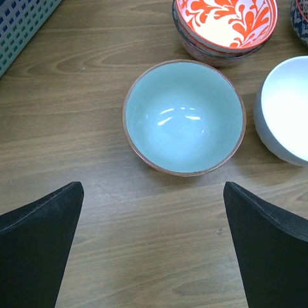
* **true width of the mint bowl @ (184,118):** 119 millimeters
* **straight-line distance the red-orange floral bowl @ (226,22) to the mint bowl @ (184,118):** 140 millimeters
